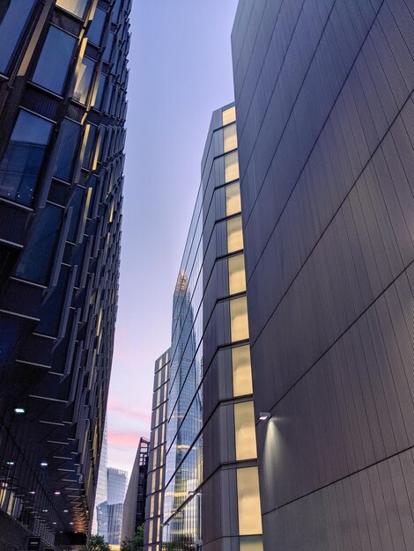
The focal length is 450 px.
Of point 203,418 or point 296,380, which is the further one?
point 203,418

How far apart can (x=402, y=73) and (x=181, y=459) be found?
110ft

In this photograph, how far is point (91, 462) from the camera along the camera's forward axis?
4197 cm

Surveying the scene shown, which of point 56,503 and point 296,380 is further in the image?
point 56,503

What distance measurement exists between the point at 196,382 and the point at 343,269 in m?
23.2

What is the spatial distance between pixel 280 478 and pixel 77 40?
16.6m

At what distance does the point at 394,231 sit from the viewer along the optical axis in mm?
9906

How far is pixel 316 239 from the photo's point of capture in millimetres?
14195

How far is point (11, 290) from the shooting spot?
1238cm

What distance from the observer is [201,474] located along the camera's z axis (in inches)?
1099

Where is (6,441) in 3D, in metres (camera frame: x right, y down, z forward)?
(-9.30, 7.71, 20.98)

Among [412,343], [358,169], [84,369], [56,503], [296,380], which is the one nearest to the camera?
[412,343]

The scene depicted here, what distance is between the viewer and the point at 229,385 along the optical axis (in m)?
25.1

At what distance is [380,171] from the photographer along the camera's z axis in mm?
10758

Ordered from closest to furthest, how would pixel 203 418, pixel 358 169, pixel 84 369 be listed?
pixel 358 169 → pixel 84 369 → pixel 203 418

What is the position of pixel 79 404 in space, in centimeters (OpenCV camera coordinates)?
(-586, 594, 2081)

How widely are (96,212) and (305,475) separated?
13473mm

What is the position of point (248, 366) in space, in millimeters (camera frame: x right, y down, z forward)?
(2316, 5047, 25031)

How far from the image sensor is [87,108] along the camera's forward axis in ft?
53.7

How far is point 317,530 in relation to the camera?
12.3 m

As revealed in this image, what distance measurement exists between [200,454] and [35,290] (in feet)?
66.0

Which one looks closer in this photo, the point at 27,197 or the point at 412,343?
the point at 412,343

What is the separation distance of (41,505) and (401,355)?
125ft
